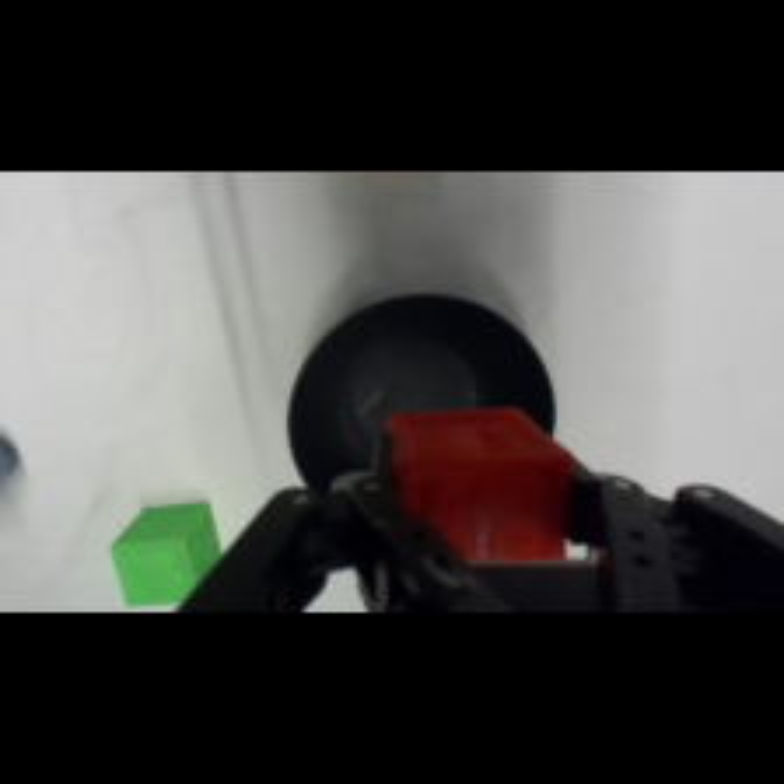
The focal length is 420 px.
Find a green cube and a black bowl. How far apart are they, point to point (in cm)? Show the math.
Green cube: at (166, 551), depth ~ 31.4 cm
Black bowl: at (421, 376), depth ~ 32.1 cm
Gap across the image ~ 23.0 cm
Depth gap = 32.1 - 31.4 = 0.7 cm
Straight-line distance = sqrt(gap across the image**2 + depth gap**2) = sqrt(23.0**2 + 0.7**2) = 23.0 cm
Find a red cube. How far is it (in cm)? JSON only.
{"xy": [477, 481], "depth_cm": 12.4}
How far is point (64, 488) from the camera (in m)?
0.350
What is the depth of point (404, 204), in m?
0.296
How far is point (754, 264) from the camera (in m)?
0.314
